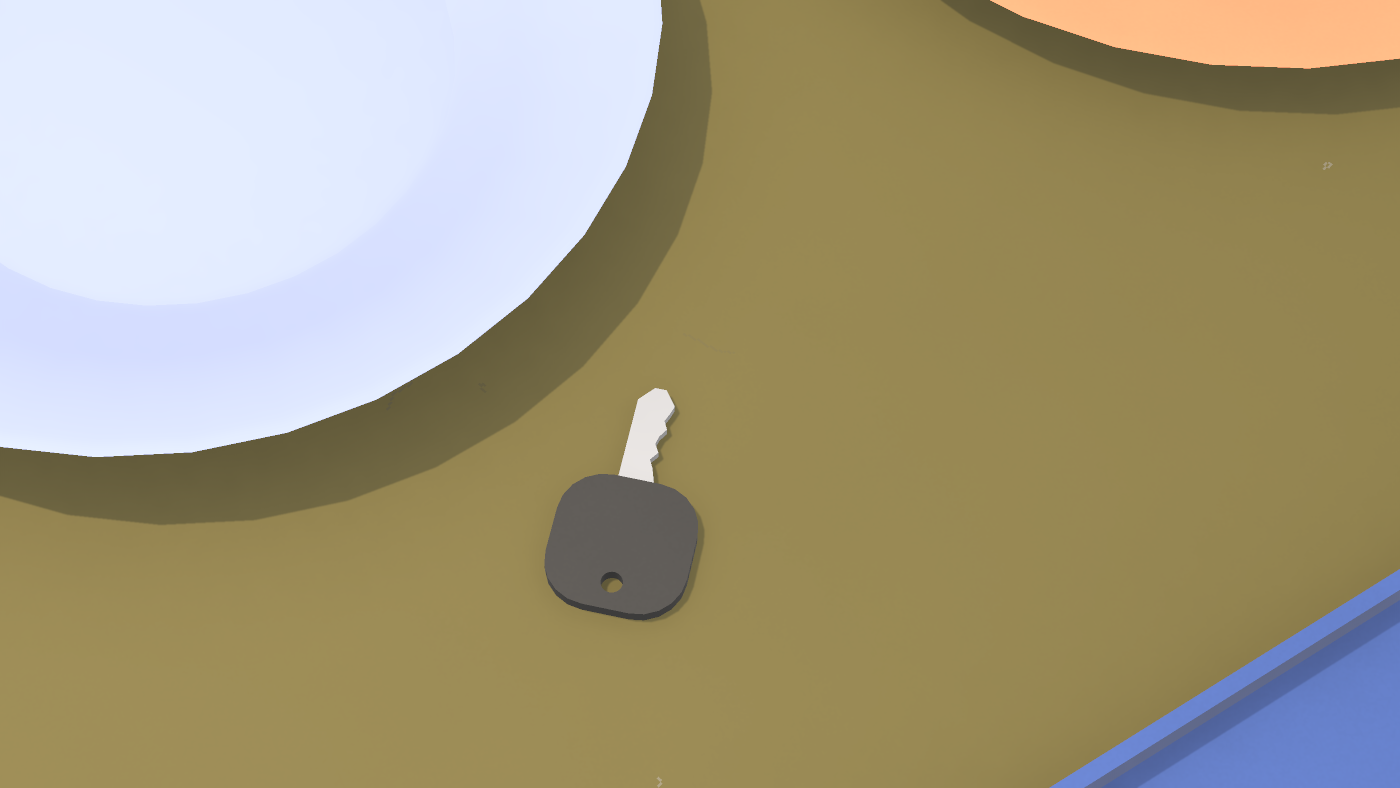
real distance the point at <487, 237> to the key located at <625, 530>:
6.1 centimetres
range the point at <259, 338> to the point at <507, 289>:
4.8 centimetres
depth to the key located at <625, 530>:
43.9 centimetres
